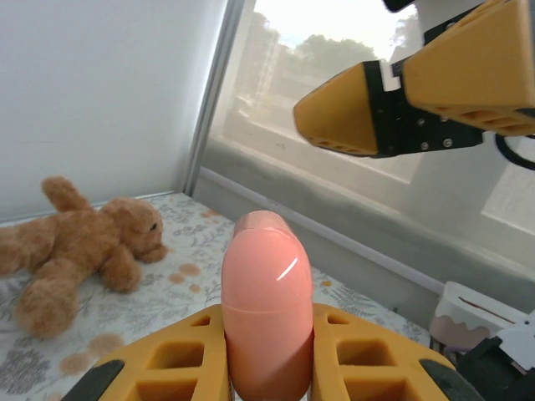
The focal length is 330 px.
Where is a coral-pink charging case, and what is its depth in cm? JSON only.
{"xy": [266, 280], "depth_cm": 7.1}
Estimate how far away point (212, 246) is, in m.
0.72
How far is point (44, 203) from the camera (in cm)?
67.7
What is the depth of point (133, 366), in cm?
6.2
